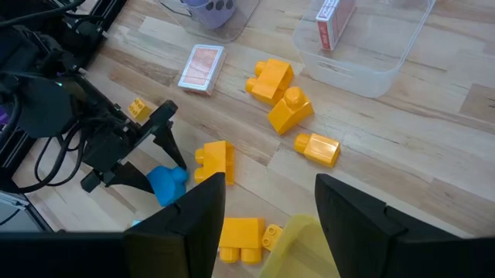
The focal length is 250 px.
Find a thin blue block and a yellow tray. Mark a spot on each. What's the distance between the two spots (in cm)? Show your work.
Thin blue block: at (167, 180), depth ~ 40.2 cm
Yellow tray: at (302, 258), depth ~ 32.9 cm
Gap across the image ~ 21.9 cm
Depth gap = 40.2 - 32.9 = 7.3 cm
Distance = sqrt(gap across the image**2 + depth gap**2) = sqrt(21.9**2 + 7.3**2) = 23.1 cm
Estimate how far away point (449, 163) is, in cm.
30.1
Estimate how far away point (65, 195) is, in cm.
51.8
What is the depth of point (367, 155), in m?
0.337
